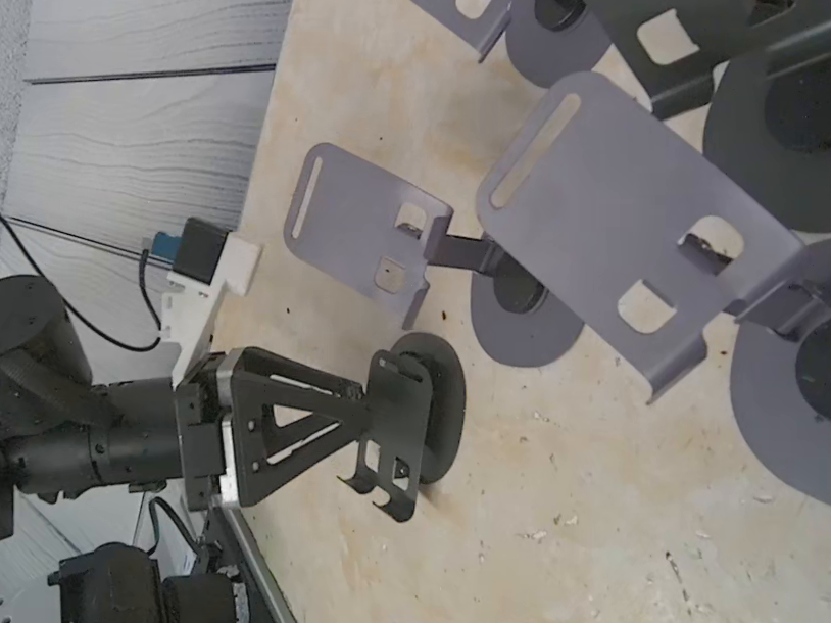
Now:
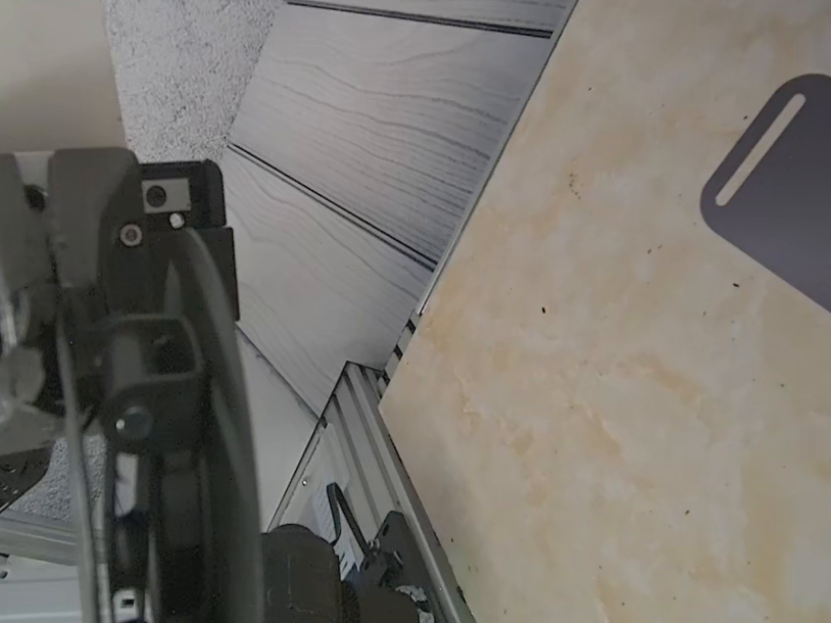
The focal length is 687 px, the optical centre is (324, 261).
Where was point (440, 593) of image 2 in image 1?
[252, 566]
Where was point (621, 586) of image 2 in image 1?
[349, 518]
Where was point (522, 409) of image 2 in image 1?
hidden
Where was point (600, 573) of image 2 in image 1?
[337, 512]
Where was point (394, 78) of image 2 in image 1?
[148, 129]
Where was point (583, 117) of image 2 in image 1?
[295, 144]
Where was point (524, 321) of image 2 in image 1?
[276, 322]
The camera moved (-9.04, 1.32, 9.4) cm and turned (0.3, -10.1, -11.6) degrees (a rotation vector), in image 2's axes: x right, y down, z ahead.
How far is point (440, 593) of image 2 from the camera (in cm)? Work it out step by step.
In image 1: (252, 566)
Lens distortion: small, but non-square pixels can throw off triangulation
Estimated depth ≈ 48.0 cm
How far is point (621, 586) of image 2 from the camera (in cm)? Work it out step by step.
In image 1: (349, 518)
Lens distortion: small, but non-square pixels can throw off triangulation
Estimated depth ≈ 35.7 cm
